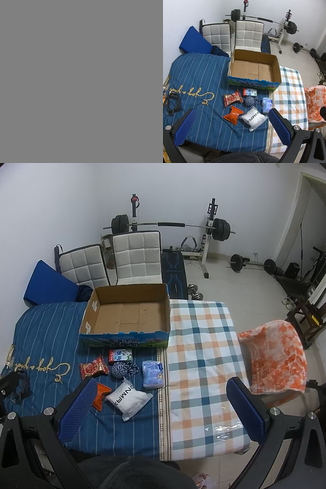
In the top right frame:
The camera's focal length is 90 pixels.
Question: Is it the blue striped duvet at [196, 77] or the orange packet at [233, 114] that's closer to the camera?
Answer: In the depth comparison of the blue striped duvet at [196, 77] and the orange packet at [233, 114], the closer one is the orange packet.

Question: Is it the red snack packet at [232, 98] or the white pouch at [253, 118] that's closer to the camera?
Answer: In the depth comparison of the red snack packet at [232, 98] and the white pouch at [253, 118], the closer one is the white pouch.

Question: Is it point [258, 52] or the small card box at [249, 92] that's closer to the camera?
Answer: In the depth comparison of point [258, 52] and the small card box at [249, 92], the closer one is the small card box at [249, 92].

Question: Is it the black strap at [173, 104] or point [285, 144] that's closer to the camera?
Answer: In the depth comparison of the black strap at [173, 104] and point [285, 144], the closer one is point [285, 144].

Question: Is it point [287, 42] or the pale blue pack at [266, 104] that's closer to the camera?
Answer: In the depth comparison of point [287, 42] and the pale blue pack at [266, 104], the closer one is the pale blue pack at [266, 104].

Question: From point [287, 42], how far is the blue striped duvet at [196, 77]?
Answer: The Euclidean distance from point [287, 42] to the blue striped duvet at [196, 77] measures 103.5 in.

